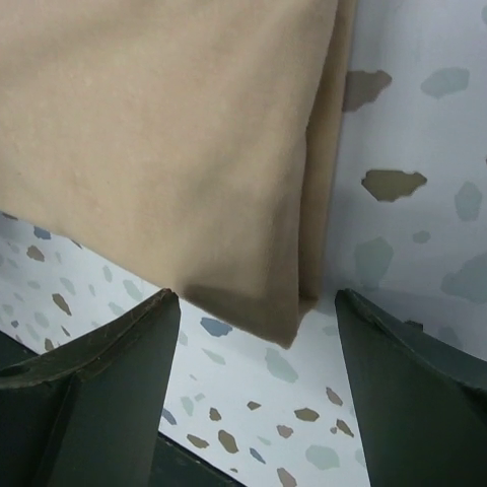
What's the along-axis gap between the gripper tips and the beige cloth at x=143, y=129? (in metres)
0.047 meters.
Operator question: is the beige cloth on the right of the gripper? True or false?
False.
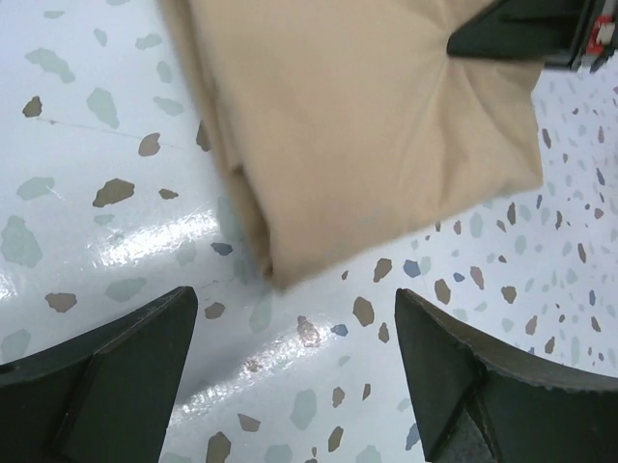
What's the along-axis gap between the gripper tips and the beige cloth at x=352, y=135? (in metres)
0.116 meters.
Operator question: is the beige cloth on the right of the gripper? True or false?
True.
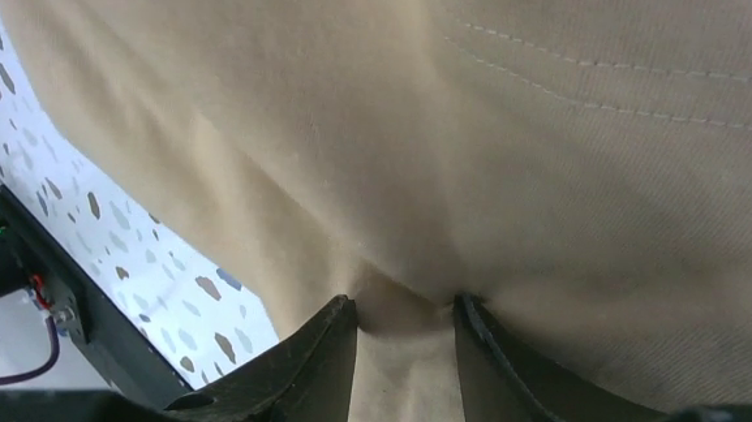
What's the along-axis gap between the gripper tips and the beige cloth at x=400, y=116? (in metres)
0.021 meters.
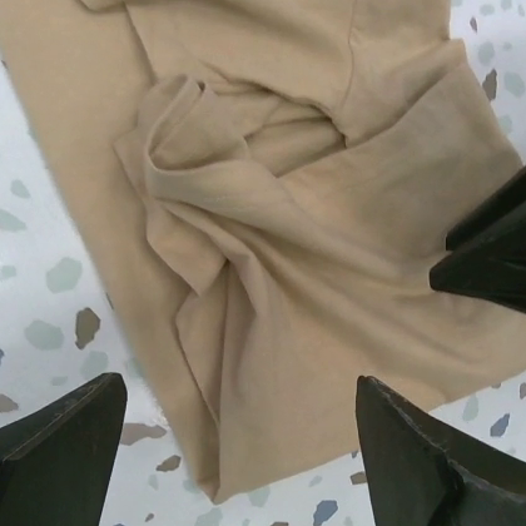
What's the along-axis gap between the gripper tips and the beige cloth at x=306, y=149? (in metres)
0.165 meters.
